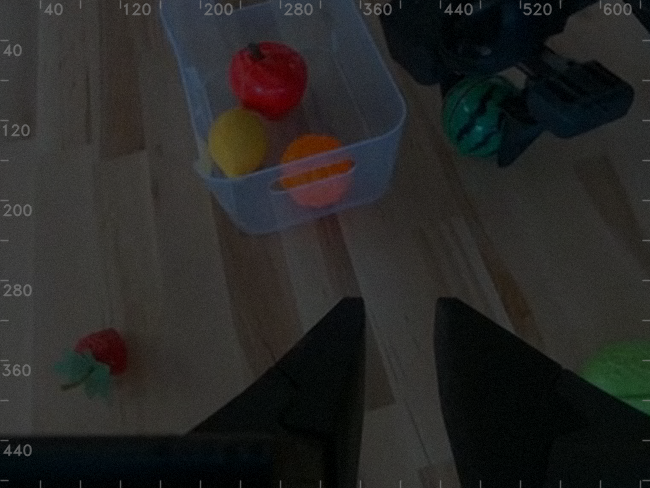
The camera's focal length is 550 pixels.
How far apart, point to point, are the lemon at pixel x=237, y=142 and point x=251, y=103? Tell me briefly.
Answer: I get 4.7 cm.
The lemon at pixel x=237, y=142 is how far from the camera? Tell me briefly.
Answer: Close to 39.0 cm.
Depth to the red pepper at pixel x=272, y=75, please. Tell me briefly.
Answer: Around 40.7 cm.
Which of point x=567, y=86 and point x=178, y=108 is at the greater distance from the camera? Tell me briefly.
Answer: My answer is point x=178, y=108.
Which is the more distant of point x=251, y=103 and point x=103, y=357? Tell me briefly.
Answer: The farther one is point x=251, y=103.
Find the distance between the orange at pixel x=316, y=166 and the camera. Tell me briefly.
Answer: Around 34.2 cm.
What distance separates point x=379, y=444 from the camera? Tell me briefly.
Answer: Around 33.1 cm.
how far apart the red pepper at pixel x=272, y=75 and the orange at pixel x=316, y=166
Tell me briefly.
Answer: Looks like 10.6 cm.
